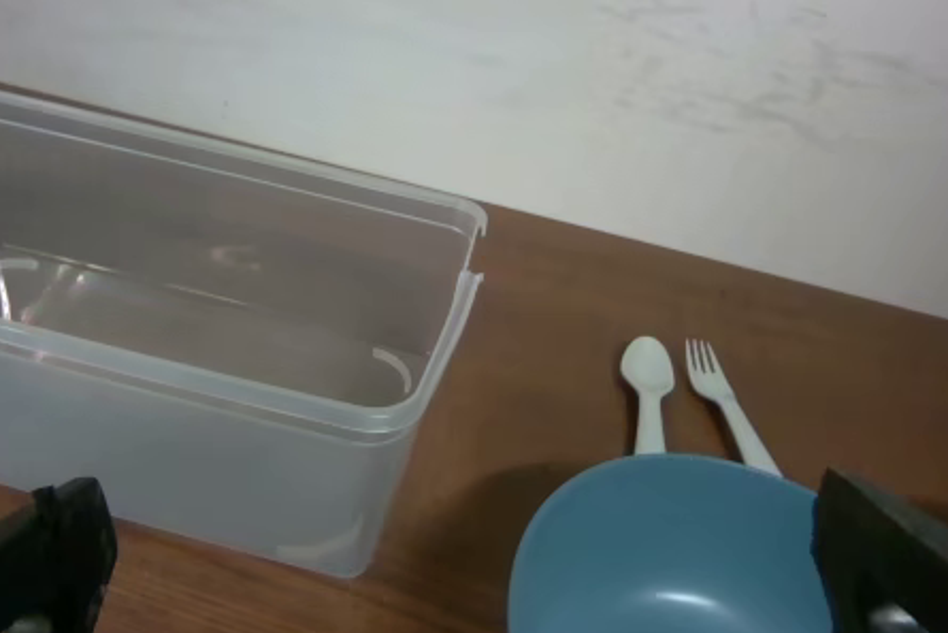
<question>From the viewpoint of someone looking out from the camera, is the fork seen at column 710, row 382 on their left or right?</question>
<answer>Right.</answer>
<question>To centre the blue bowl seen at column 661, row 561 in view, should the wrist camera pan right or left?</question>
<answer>Right.</answer>
